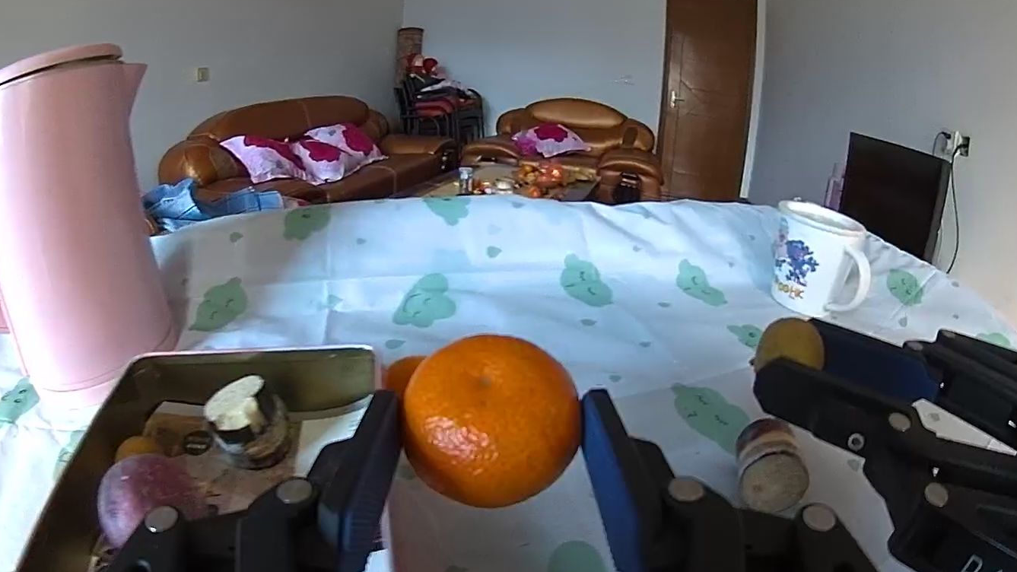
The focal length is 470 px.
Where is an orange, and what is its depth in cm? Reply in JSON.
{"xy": [493, 422], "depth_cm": 10.2}
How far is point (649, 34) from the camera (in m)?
3.67
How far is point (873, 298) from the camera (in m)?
0.38
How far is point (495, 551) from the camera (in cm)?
17.4
